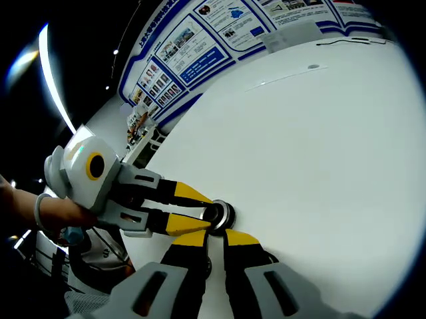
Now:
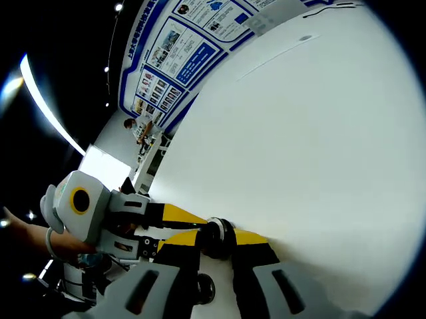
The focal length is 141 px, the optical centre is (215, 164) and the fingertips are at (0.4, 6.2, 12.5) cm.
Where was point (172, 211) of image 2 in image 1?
[184, 188]
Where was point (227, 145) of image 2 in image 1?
[228, 146]
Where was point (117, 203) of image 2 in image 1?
[127, 176]
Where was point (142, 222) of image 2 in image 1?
[152, 197]
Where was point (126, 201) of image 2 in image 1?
[136, 174]
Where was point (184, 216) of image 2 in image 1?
[194, 194]
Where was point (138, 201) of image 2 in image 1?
[149, 176]
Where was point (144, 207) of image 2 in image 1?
[156, 182]
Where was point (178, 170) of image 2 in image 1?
[177, 157]
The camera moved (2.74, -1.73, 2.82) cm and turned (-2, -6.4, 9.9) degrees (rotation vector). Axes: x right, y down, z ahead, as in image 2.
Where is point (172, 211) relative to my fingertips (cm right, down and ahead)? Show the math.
Same point in image 1: (184, 188)
Lens distortion: small
Corrected for the turn = (184, 188) rotated by (2, 6.4, -9.9) degrees = (204, 186)
Parallax in x = 204 - 172 = 32 px
Pixels from centre = 204 - 215 = -11 px
Depth = (focal length × move right - pixels from centre × move ahead) / parallax = (141 × 2.74 - (-11) × 2.82) / 32 = (386.34 - (-31.02)) / 32 = 417.36 / 32 = 13.0 cm
Right of the camera ≈ -4.2 cm
Down from the camera ≈ 4.6 cm
From the fingertips = (right, down, depth) - fingertips = (-4.2, 4.6, 13.0) - (0.4, 6.2, 12.5) = (-4.6, -1.6, 0.5) cm
Is that point where the fingertips would close? maybe
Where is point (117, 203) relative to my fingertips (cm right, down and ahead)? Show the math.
Same point in image 1: (127, 176)
Lens distortion: too large to triangulate
Depth ≈ 13.2 cm
Right of the camera ≈ -11.5 cm
Down from the camera ≈ 4.6 cm
From the fingertips = (right, down, depth) - fingertips = (-11.5, 4.6, 13.2) - (0.4, 6.2, 12.5) = (-11.9, -1.6, 0.7) cm
Is that point where the fingertips would close? no
